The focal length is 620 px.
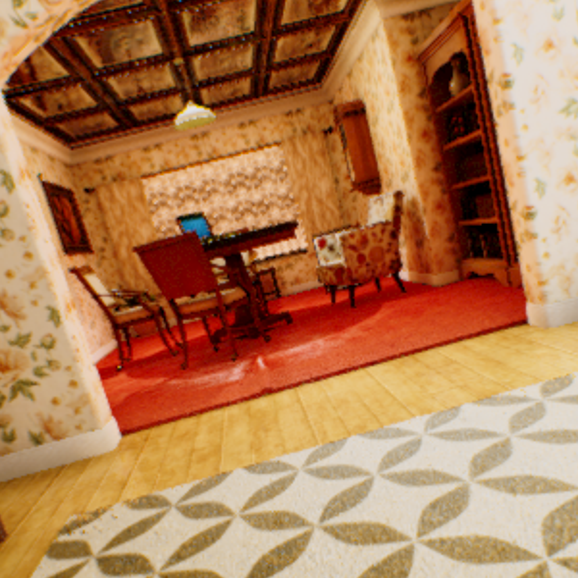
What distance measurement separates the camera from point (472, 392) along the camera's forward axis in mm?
3205

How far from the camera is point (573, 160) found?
4.05 meters

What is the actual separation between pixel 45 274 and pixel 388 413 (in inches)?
87.2

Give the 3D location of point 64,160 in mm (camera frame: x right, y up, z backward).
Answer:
(-3453, 1895, -10111)

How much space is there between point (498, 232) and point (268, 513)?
16.4 feet

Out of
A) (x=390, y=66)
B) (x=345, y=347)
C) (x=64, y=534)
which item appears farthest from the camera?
(x=390, y=66)

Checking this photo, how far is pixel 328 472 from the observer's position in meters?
2.55

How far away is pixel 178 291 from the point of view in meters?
5.86

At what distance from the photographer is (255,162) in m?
11.0

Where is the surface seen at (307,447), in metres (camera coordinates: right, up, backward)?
(0.10, -0.81, -3.02)

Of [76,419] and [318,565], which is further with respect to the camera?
[76,419]

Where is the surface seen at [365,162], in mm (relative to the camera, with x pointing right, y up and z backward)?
(1078, 1667, -8770)

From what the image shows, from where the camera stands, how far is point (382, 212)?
7.58m

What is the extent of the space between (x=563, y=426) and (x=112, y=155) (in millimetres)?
9502

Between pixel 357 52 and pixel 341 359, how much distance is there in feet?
16.3

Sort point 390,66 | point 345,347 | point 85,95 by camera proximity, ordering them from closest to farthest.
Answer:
point 345,347 < point 390,66 < point 85,95

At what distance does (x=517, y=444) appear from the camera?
2.34 metres

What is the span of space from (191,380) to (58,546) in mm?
2922

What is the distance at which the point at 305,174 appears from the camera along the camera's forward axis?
1079 centimetres

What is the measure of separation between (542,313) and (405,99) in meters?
3.77

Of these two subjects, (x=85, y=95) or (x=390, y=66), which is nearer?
(x=390, y=66)

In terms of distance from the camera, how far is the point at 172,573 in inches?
80.2

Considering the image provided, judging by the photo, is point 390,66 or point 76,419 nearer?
point 76,419
